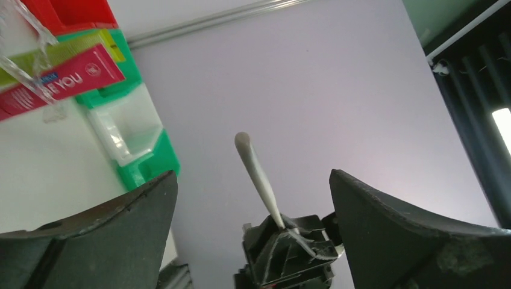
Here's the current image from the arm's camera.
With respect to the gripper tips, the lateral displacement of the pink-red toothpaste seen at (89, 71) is 18.7 cm to the left.
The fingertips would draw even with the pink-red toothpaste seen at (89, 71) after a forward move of 16.8 cm.
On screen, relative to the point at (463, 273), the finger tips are higher.
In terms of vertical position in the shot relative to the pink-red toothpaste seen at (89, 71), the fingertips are further down.
